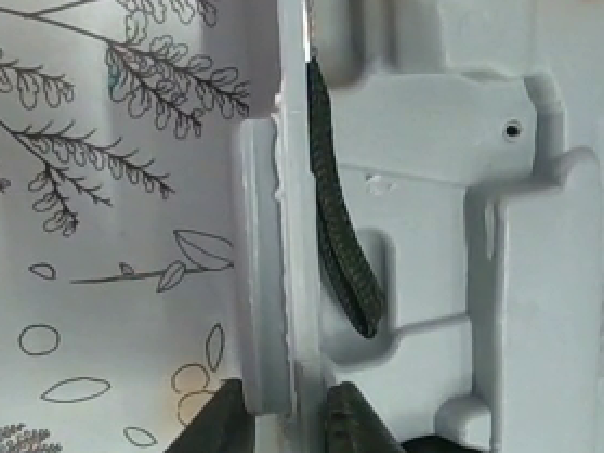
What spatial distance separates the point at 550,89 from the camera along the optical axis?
150 mm

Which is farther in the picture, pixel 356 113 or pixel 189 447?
pixel 356 113

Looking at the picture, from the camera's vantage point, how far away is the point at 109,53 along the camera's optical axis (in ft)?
0.440

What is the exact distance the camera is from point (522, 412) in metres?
0.159

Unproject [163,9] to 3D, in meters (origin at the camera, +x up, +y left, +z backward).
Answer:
(0.034, 0.022, -0.136)

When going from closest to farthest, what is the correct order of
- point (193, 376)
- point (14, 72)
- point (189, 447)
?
1. point (189, 447)
2. point (14, 72)
3. point (193, 376)

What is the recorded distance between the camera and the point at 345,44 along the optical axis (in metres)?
0.141

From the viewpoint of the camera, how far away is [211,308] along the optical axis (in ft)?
0.489

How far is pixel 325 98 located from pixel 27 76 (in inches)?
1.80

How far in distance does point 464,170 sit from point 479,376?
0.128 feet

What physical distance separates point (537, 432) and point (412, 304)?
3.9 cm

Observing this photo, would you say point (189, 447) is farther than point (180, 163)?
No

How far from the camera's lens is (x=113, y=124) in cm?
13.6

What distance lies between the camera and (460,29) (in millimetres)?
138

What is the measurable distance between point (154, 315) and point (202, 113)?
35 mm

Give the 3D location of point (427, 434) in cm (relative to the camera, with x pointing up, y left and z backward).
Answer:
(-4.0, -2.4, -15.8)

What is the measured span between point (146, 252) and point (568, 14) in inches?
3.24

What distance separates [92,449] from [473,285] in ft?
0.243

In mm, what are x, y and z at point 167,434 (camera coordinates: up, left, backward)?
(-38, 24, -151)

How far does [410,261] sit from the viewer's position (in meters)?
0.148

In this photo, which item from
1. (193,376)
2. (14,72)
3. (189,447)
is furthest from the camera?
(193,376)

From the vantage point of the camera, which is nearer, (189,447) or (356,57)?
(189,447)

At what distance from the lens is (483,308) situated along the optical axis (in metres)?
0.152
